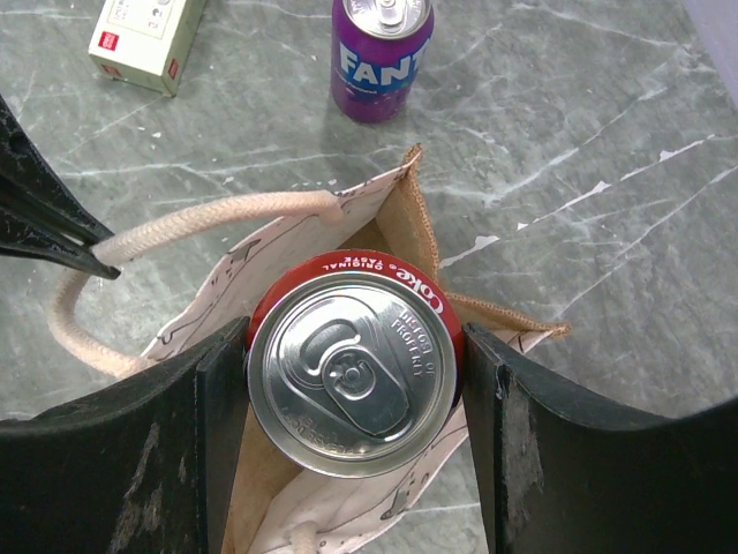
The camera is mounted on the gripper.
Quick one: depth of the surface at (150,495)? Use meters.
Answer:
Roughly 0.069 m
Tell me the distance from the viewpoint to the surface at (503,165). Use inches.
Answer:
Roughly 15.5 in
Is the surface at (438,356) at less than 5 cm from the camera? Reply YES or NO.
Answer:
NO
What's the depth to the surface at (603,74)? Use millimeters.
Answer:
Roughly 412 mm
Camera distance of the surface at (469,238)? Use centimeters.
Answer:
Roughly 38.3 cm
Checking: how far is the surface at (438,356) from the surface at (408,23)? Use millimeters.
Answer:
Roughly 233 mm
